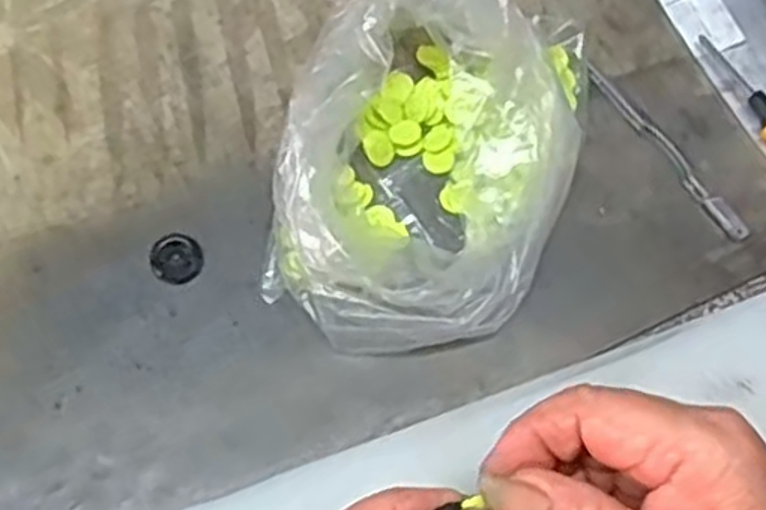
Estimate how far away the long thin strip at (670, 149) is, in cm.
38.1
